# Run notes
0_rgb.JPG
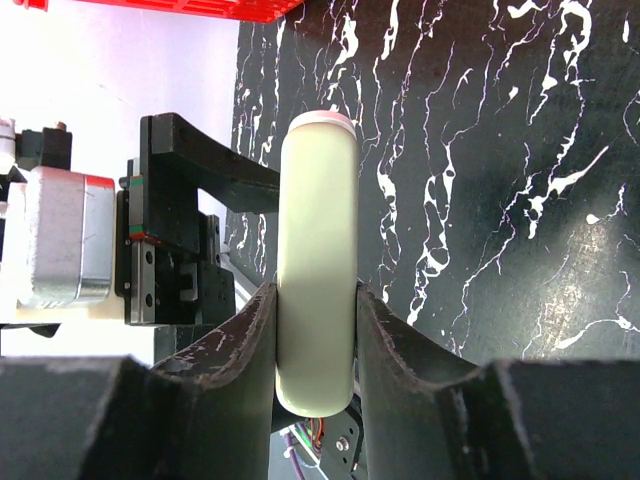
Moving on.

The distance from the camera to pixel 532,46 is 23.1 cm.
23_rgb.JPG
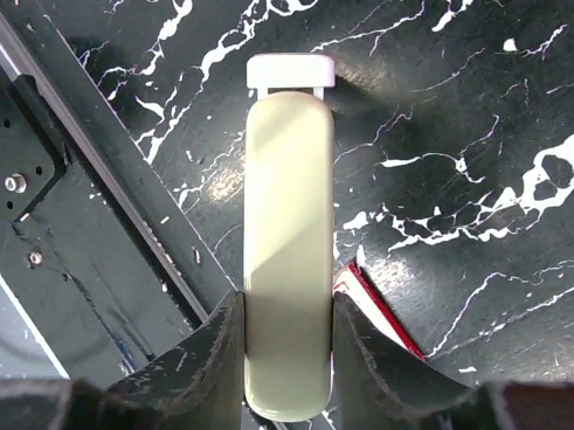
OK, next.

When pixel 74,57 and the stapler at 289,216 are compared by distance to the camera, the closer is the stapler at 289,216.
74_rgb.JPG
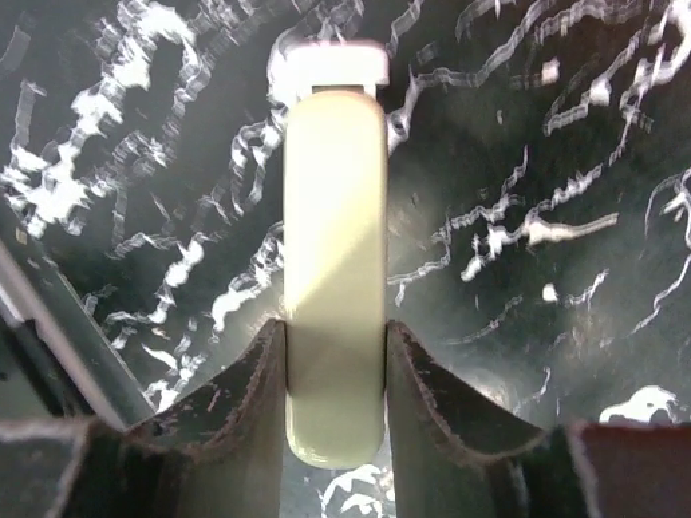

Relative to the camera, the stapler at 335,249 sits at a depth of 14.0 cm.
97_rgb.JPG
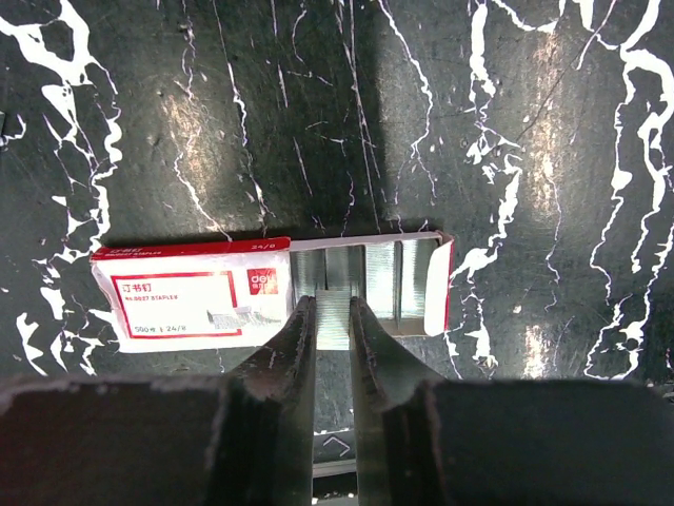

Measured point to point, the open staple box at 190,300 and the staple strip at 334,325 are 5.3 cm apart.
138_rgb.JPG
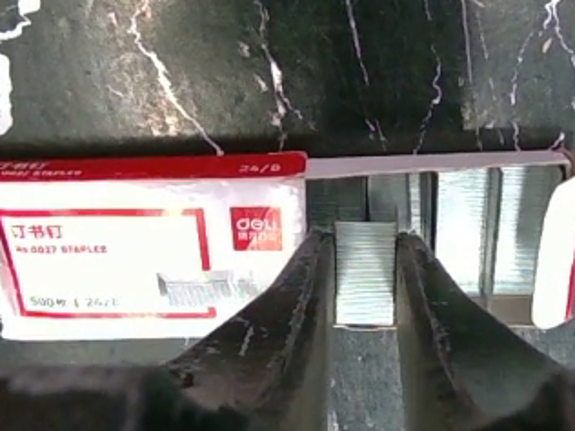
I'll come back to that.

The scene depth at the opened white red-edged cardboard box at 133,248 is 15.0 cm.
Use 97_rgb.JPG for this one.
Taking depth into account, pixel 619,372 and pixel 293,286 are 15.1 cm apart.
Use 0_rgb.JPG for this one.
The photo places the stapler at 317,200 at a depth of 13.8 cm.
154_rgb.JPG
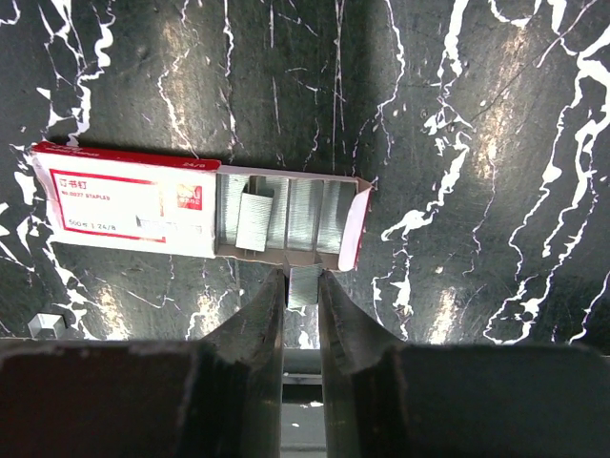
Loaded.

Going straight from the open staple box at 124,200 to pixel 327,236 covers 8.2 cm.
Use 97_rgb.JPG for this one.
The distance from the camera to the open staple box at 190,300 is 14.6 cm.
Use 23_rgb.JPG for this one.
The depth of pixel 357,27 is 23.8 cm.
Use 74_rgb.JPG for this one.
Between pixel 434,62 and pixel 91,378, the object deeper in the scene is pixel 91,378.
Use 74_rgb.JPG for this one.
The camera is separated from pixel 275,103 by 25.9 cm.
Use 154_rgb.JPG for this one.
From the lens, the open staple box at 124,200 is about 14.3 cm away.
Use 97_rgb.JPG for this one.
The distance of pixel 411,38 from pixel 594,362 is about 15.4 cm.
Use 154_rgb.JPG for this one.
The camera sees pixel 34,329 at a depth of 19.0 cm.
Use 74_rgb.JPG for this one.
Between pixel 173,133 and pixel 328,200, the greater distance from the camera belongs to pixel 173,133.
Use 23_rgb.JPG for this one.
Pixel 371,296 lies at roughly 24.6 cm from the camera.
